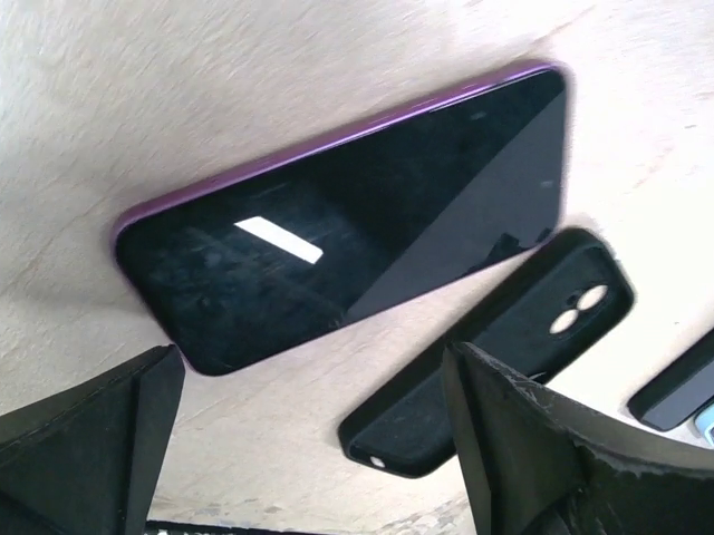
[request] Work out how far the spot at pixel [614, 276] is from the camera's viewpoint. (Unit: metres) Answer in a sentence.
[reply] The distance from the camera to the spot at pixel [614, 276] is 0.230 metres.
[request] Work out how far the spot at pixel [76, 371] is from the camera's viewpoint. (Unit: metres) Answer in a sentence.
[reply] The distance from the camera to the spot at pixel [76, 371] is 0.156 metres.
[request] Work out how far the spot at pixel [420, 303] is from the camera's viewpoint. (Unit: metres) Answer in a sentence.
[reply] The distance from the camera to the spot at pixel [420, 303] is 0.200 metres.
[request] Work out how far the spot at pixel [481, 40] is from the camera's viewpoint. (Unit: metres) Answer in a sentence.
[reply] The distance from the camera to the spot at pixel [481, 40] is 0.141 metres.
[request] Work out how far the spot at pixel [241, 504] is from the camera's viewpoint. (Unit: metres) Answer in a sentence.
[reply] The distance from the camera to the spot at pixel [241, 504] is 0.239 metres.
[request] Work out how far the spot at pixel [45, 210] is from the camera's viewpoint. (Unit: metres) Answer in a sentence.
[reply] The distance from the camera to the spot at pixel [45, 210] is 0.123 metres.
